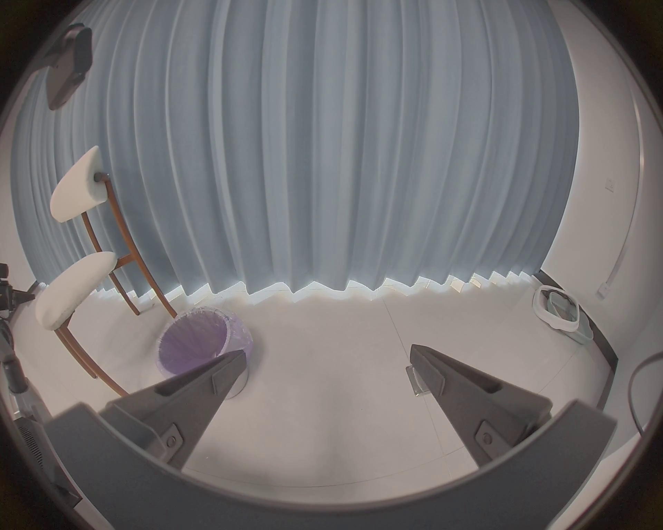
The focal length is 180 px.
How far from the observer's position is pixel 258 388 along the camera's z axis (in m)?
0.49

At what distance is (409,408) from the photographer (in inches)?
16.60

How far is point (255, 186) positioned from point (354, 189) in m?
0.37

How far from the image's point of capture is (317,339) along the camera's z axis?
0.66 m

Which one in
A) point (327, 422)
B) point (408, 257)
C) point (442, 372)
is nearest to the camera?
point (442, 372)

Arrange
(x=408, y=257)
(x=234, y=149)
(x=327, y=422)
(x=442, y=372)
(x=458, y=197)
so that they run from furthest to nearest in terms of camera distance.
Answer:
(x=408, y=257), (x=458, y=197), (x=234, y=149), (x=327, y=422), (x=442, y=372)

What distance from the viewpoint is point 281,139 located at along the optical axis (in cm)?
48.4

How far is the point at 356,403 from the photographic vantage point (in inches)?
17.91

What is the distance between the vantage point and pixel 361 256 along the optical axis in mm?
805

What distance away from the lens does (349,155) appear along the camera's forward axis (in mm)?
525

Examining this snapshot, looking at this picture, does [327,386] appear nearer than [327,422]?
No

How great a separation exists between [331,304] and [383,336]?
0.912 ft

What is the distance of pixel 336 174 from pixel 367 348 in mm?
634

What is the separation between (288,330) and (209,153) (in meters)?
0.77

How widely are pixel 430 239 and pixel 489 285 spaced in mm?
577

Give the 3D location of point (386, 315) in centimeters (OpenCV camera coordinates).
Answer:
(24.7, 21.9, 75.3)

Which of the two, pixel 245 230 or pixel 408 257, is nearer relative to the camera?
pixel 245 230

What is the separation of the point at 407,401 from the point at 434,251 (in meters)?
0.65

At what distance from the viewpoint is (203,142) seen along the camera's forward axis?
494 mm

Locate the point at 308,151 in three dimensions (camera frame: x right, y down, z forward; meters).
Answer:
(-0.077, -0.394, 0.551)

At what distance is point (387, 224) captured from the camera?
0.67 meters

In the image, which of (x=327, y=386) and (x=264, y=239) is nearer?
(x=327, y=386)

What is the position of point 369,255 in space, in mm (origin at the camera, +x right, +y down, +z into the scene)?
(173, -48, 787)
